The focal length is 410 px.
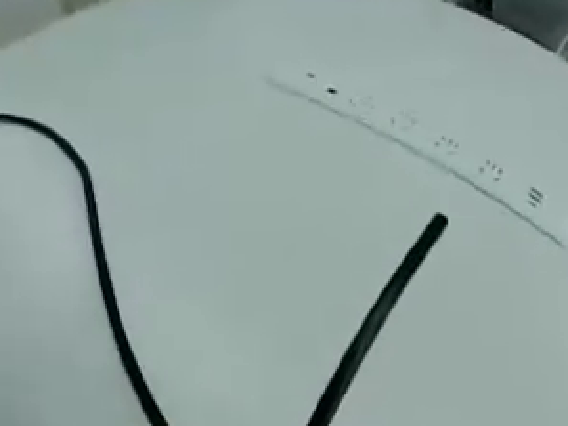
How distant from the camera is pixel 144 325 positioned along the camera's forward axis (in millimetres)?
188

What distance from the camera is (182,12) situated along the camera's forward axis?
20.56 inches

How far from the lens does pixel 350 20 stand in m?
0.525

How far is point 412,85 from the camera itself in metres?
0.390

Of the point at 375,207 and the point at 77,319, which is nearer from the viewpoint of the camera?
the point at 77,319

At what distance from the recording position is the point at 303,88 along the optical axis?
1.182ft

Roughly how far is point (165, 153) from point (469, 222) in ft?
0.712

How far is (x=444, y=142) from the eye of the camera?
12.65 inches

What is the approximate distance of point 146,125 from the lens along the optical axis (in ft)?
1.018

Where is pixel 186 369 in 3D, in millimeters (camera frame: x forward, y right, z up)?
(174, -46, -71)

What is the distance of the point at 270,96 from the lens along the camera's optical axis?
13.64 inches

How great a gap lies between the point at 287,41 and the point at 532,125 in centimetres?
28.6

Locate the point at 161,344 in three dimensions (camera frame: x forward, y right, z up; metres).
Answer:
(0.182, -0.060, -0.062)

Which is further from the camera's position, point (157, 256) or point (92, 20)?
point (92, 20)

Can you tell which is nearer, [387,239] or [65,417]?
[65,417]

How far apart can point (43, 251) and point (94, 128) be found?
130 mm

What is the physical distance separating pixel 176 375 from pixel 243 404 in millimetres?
35
